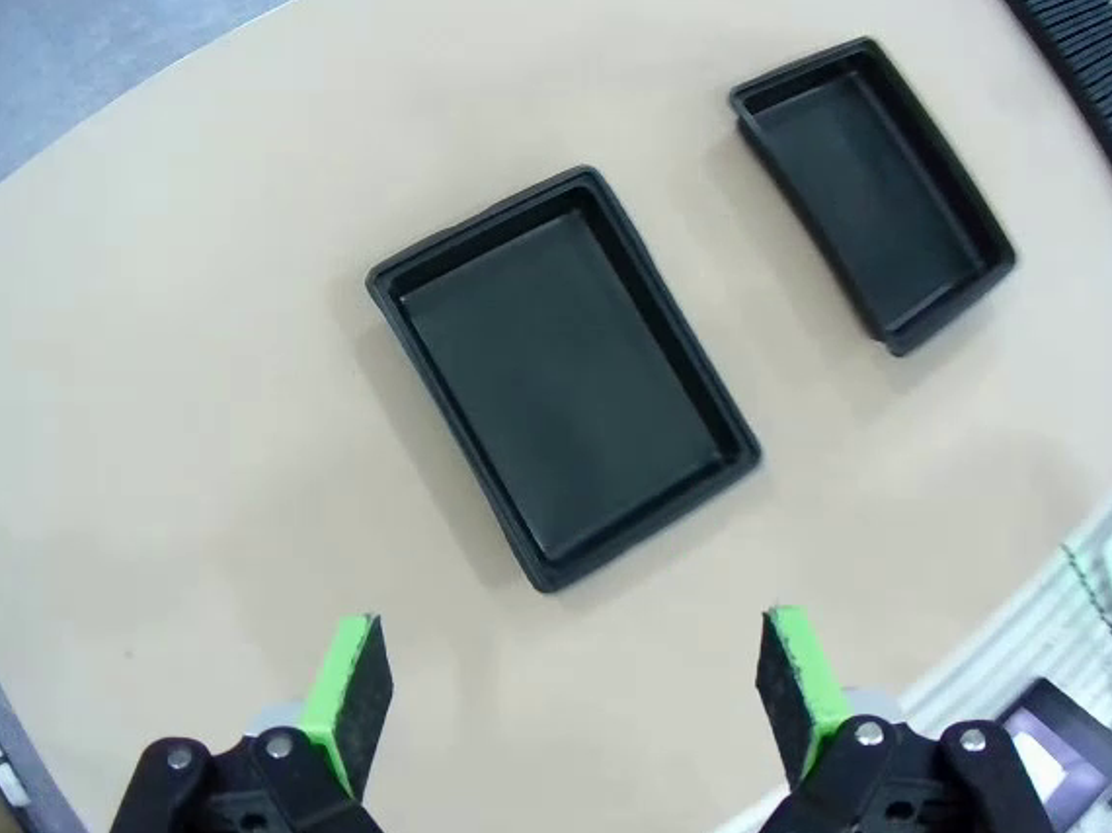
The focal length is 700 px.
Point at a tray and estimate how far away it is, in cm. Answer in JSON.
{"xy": [584, 402], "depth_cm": 38.1}
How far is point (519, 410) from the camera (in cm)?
37.6
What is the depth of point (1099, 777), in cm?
44.4
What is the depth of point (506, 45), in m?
0.395
